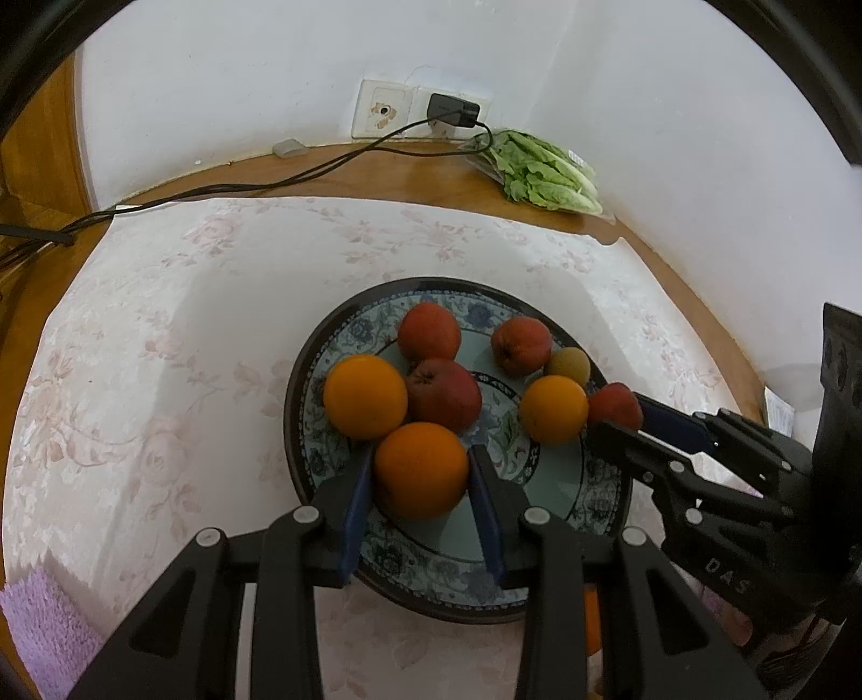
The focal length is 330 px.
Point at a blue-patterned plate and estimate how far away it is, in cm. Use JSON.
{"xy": [429, 565], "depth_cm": 10.9}
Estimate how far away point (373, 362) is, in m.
0.121
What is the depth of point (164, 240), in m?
0.180
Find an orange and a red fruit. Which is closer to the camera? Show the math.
Orange: at (363, 390), depth ≈ 11.4 cm
Red fruit: at (522, 341), depth ≈ 16.0 cm
Comparison: 11.4 < 16.0
Closer: orange
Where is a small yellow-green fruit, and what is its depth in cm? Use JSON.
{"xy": [570, 363], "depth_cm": 16.3}
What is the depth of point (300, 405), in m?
0.123
